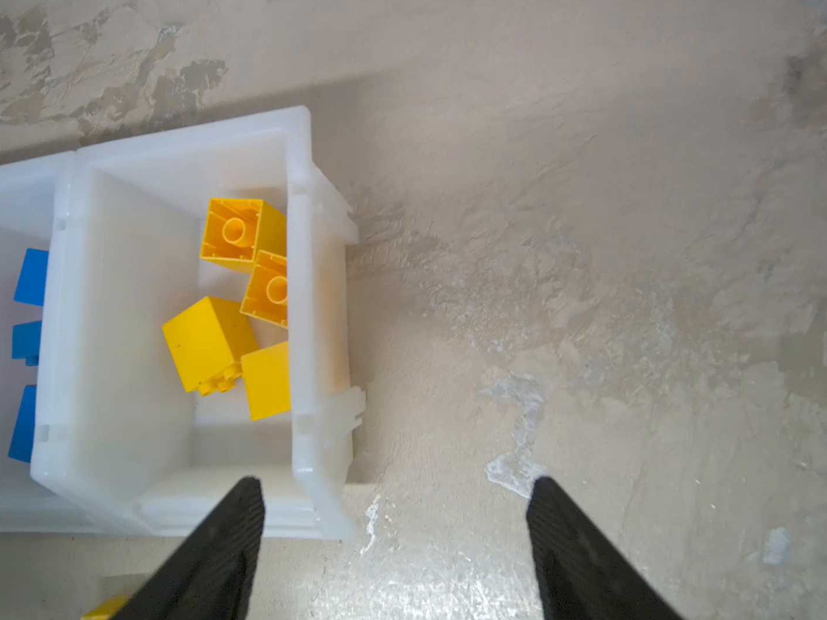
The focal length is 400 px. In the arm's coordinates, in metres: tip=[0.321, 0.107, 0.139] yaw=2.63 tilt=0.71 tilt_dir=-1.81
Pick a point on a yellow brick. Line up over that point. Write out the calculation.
Yellow brick: pixel (268, 362)
Going straight down, the gripper lands at: (443, 430)
Offset right in the image ≈ -0.085 m
Offset up in the image ≈ 0.034 m
Image right, in the arm's axes = (cos(yaw), sin(yaw)) = (cos(2.63), sin(2.63)) = (-0.872, 0.490)
Image up, in the arm's axes = (-sin(yaw), cos(yaw)) = (-0.490, -0.872)
Move = offset right · image right + offset up · image up = -0.085 · (-0.872, 0.490) + 0.034 · (-0.490, -0.872) = (0.057, -0.071) m
New position = tip + move = (0.321, 0.107) + (0.057, -0.071) = (0.378, 0.036) m
Distance to move = √(0.057² + (-0.071)²) = 0.091 m
Lined up before moving (within 0.02 m)? 0.091 ≥ 0.02, so no
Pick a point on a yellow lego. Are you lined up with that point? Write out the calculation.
Yellow lego: pixel (210, 336)
Going straight down, the gripper lands at: (443, 430)
Offset right in the image ≈ -0.119 m
Offset up in the image ≈ 0.047 m
Image right, in the arm's axes = (cos(yaw), sin(yaw)) = (cos(2.63), sin(2.63)) = (-0.872, 0.490)
Image up, in the arm's axes = (-sin(yaw), cos(yaw)) = (-0.490, -0.872)
Move = offset right · image right + offset up · image up = -0.119 · (-0.872, 0.490) + 0.047 · (-0.490, -0.872) = (0.081, -0.099) m
New position = tip + move = (0.321, 0.107) + (0.081, -0.099) = (0.402, 0.008) m
Distance to move = √(0.081² + (-0.099)²) = 0.128 m
Lined up (within 0.02 m)? 0.128 ≥ 0.02, so no
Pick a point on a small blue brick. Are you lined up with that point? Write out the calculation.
Small blue brick: pixel (31, 280)
Going straight down, the gripper lands at: (443, 430)
Offset right in the image ≈ -0.247 m
Offset up in the image ≈ 0.081 m
Image right, in the arm's axes = (cos(yaw), sin(yaw)) = (cos(2.63), sin(2.63)) = (-0.872, 0.490)
Image up, in the arm's axes = (-sin(yaw), cos(yaw)) = (-0.490, -0.872)
Move = offset right · image right + offset up · image up = -0.247 · (-0.872, 0.490) + 0.081 · (-0.490, -0.872) = (0.176, -0.192) m
New position = tip + move = (0.321, 0.107) + (0.176, -0.192) = (0.497, -0.085) m
Distance to move = √(0.176² + (-0.192)²) = 0.260 m
Lined up (within 0.02 m)? 0.260 ≥ 0.02, so no
